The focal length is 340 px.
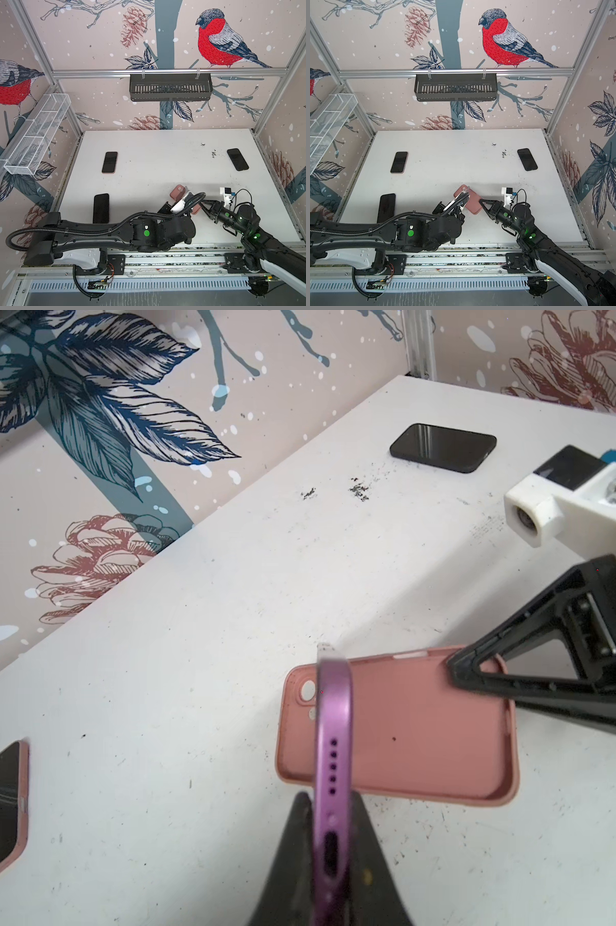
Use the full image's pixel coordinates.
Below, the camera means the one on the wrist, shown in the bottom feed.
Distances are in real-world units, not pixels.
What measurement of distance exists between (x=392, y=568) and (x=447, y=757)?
0.284 m

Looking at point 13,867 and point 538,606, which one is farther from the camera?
point 13,867

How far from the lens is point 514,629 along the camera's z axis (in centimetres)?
17.3

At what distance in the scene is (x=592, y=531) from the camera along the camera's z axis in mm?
178

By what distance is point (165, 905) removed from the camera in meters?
0.314

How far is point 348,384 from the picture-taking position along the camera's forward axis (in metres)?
0.687

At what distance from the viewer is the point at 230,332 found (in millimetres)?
554

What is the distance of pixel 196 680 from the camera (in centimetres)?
44.6

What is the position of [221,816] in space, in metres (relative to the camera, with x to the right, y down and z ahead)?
(-0.081, 0.176, 0.338)

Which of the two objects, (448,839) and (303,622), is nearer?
(448,839)

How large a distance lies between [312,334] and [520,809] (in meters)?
0.721

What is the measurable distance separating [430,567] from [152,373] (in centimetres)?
50.1

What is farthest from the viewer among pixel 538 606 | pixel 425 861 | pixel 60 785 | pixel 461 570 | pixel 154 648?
pixel 154 648

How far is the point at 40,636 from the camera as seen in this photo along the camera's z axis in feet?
2.117

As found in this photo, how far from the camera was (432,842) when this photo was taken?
0.865 feet

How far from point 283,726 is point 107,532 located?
540 millimetres

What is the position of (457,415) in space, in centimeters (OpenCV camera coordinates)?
(25.1, -31.5, 55.7)
